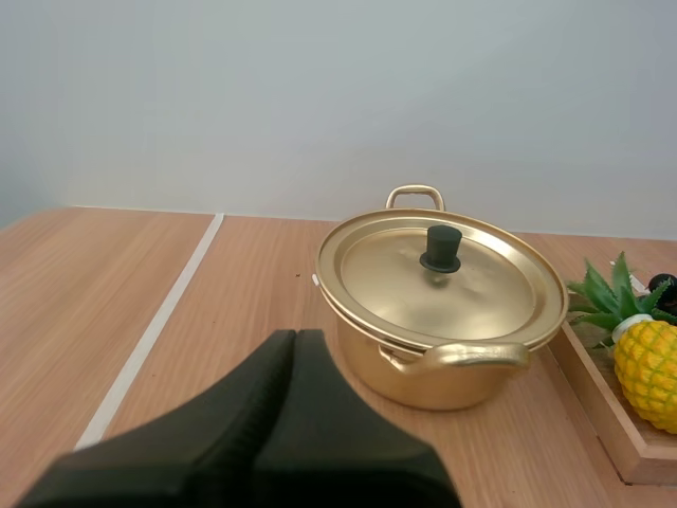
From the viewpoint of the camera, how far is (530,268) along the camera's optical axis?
29.9 centimetres

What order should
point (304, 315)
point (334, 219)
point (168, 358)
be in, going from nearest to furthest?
point (168, 358), point (304, 315), point (334, 219)

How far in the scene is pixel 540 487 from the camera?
23.1cm

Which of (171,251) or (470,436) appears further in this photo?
(171,251)

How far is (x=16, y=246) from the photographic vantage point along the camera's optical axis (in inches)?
16.18

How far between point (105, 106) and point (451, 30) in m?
0.360

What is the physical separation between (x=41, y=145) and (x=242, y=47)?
0.845 ft

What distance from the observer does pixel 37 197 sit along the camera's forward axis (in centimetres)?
48.7

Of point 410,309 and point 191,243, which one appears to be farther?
point 191,243

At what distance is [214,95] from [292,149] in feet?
0.314

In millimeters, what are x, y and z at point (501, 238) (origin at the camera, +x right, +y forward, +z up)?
(125, 330, 12)

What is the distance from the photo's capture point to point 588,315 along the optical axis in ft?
1.017

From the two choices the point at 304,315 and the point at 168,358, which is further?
the point at 304,315

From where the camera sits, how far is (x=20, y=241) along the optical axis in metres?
0.419

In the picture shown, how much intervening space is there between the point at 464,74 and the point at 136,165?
368mm

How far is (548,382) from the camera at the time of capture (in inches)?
11.76

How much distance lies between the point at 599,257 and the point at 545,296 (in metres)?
0.246

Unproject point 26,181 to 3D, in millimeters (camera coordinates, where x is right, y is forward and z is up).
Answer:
(-373, 476, 84)

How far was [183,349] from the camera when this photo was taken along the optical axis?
0.306 m

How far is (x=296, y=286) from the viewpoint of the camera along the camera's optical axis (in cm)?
38.3

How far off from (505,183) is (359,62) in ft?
0.688

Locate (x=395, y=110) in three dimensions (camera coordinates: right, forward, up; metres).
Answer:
(0.051, 0.426, 0.148)

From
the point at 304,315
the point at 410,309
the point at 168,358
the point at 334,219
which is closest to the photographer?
the point at 410,309
